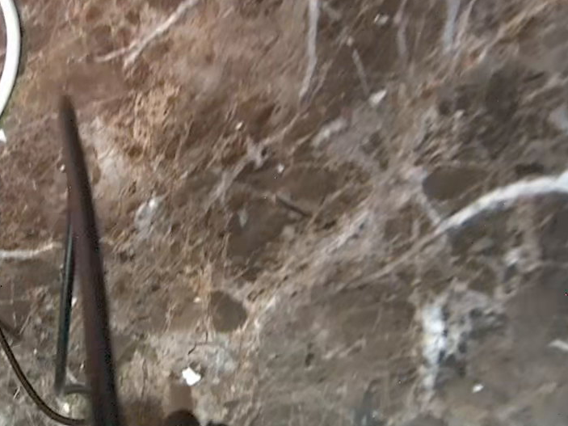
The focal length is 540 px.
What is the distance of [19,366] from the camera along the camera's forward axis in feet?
0.85

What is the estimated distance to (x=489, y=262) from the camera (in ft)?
0.69

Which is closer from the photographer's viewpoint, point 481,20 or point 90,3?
point 481,20

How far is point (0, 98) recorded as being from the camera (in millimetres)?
268

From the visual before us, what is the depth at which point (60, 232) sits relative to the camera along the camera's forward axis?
25.8 centimetres

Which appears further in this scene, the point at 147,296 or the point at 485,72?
the point at 147,296

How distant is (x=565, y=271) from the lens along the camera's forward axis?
0.20 m

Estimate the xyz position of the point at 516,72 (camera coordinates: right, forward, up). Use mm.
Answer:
(80, 211, 48)

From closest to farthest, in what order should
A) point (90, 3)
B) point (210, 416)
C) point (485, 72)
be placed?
point (485, 72), point (210, 416), point (90, 3)

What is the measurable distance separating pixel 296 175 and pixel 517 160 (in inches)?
3.07

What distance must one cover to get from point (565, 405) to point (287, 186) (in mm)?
112

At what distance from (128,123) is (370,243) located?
12.1 centimetres

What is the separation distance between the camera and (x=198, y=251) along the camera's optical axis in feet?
0.78

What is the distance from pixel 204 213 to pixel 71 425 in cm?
11.1

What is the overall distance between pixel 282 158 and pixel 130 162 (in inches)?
2.92

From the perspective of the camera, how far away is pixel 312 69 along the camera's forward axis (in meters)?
0.23

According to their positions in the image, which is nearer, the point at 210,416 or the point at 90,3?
the point at 210,416

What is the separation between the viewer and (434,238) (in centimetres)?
21.5

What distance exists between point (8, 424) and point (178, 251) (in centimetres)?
12.2

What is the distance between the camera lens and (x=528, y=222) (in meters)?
0.21

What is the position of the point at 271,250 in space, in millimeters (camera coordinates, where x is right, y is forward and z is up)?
(-7, 230, -13)

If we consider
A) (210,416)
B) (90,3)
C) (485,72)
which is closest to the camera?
(485,72)

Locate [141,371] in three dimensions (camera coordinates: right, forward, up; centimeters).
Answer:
(-6.5, 24.3, -6.5)
